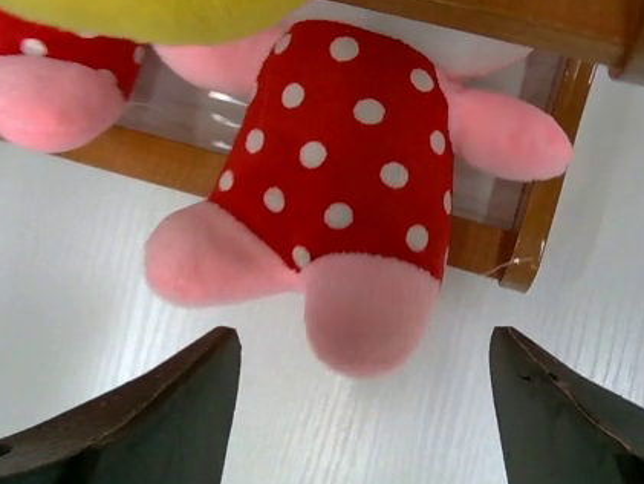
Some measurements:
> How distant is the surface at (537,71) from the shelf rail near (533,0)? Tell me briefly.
Approximately 14.3 centimetres.
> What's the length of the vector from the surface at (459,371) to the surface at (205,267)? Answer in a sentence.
I get 12.5 centimetres.
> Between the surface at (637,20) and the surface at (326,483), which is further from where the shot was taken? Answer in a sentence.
The surface at (326,483) is more distant.
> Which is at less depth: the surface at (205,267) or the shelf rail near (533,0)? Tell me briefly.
the shelf rail near (533,0)
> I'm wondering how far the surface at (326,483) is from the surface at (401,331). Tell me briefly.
About 12.6 centimetres.
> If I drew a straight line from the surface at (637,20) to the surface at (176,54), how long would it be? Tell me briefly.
Just about 14.9 centimetres.
